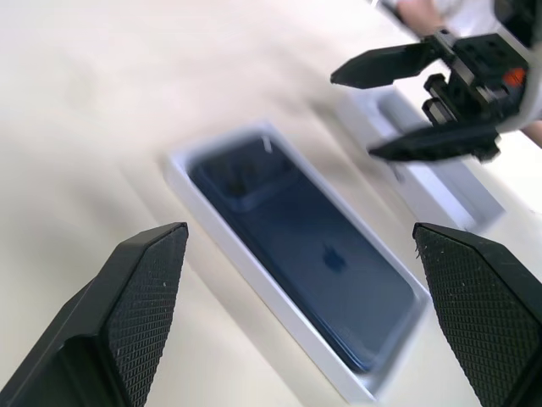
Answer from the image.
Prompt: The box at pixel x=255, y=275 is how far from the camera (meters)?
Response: The depth is 0.185 meters.

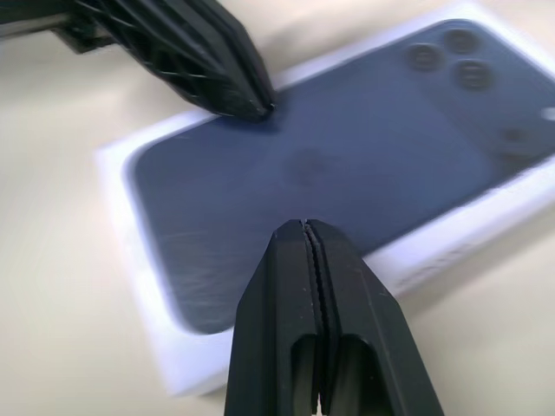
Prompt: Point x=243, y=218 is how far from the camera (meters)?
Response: The depth is 0.107 meters.

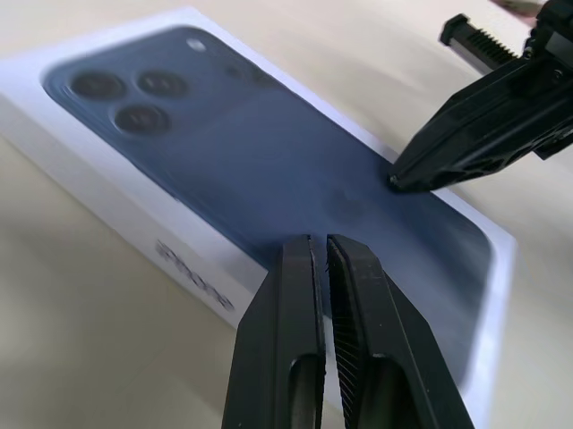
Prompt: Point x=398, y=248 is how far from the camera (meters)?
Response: The depth is 0.121 meters.

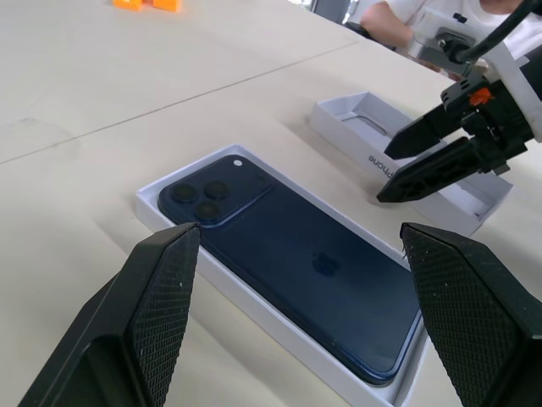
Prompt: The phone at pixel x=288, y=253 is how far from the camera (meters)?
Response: The depth is 0.190 meters.

